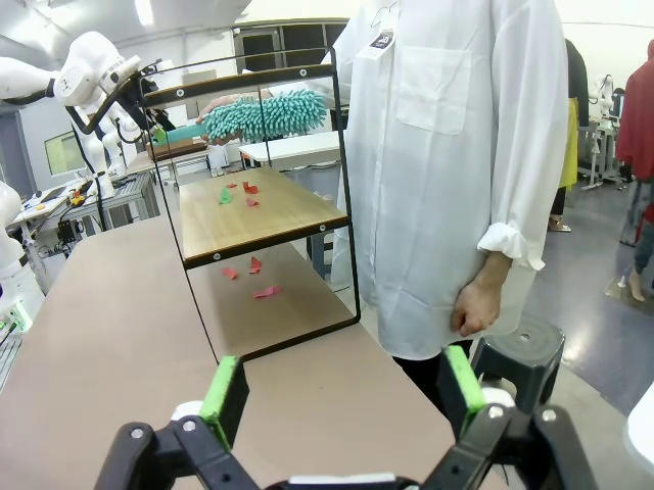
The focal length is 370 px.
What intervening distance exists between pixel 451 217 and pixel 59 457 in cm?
63.5

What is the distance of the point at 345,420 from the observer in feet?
1.201

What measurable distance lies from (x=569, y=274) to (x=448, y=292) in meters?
1.893

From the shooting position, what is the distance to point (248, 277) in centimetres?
67.8

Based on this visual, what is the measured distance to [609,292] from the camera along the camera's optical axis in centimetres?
169.6

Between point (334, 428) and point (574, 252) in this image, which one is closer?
point (334, 428)

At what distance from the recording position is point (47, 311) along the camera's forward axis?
0.622 m

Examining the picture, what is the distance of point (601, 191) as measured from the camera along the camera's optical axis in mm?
3140

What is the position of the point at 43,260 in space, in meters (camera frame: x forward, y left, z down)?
(2.014, 1.967, 0.043)

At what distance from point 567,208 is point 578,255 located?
96.2 centimetres

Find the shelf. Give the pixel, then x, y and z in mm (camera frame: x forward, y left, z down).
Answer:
(272,209), at (503, 76, -62)

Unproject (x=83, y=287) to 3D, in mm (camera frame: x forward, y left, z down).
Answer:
(710, 557, 75)

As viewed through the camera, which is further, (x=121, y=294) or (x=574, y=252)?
(x=574, y=252)

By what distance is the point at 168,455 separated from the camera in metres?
0.085

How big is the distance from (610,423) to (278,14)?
21.413 feet

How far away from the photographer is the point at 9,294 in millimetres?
746

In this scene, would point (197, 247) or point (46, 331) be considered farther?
point (46, 331)

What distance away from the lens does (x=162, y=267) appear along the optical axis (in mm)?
749
